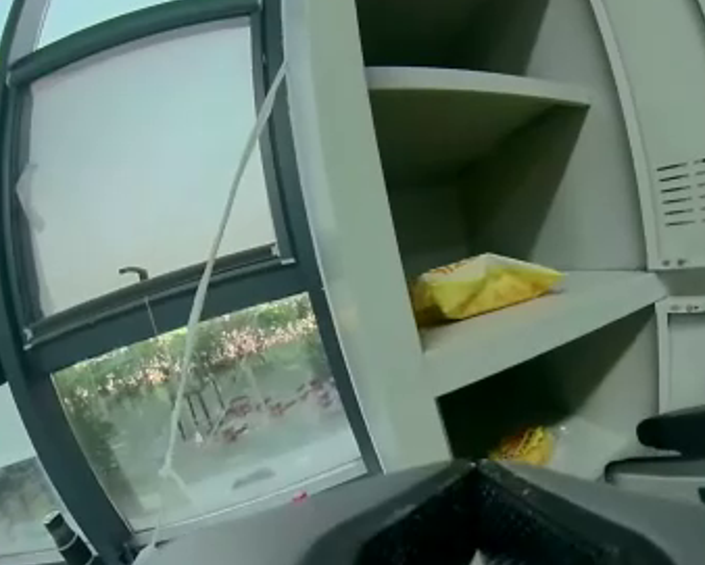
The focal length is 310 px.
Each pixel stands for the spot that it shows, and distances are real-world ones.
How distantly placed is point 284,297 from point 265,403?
0.345 meters

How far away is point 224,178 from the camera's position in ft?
2.845

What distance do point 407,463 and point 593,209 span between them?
32.9 cm

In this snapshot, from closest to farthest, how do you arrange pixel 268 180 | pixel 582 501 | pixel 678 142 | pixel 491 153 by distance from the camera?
pixel 582 501 → pixel 678 142 → pixel 491 153 → pixel 268 180

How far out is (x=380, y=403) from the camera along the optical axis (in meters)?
0.174

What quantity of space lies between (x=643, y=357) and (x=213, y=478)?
3.957 feet

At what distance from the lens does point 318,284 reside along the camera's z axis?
2.747 feet

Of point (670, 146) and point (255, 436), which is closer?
point (670, 146)

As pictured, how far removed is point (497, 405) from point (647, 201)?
43.5 cm

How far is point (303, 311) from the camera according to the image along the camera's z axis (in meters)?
0.920

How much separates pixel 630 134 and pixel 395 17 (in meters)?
0.398

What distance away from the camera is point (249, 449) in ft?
3.155

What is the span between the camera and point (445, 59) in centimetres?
53.6

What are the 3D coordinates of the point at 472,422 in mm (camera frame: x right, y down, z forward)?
(195, 246, 487)

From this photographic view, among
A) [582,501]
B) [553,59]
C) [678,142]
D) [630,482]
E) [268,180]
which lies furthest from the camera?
[268,180]

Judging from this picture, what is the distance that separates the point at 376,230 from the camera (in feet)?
0.559

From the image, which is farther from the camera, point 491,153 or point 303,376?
point 303,376

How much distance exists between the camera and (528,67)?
332 mm

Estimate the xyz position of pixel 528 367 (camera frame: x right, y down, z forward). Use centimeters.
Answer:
(29.9, 15.2, 47.6)

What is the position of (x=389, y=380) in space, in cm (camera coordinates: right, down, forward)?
(1.8, 5.4, 17.1)

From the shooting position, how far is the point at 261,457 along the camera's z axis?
38.09 inches

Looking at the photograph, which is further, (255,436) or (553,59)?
(255,436)

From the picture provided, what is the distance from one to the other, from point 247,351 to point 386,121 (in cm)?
78.4
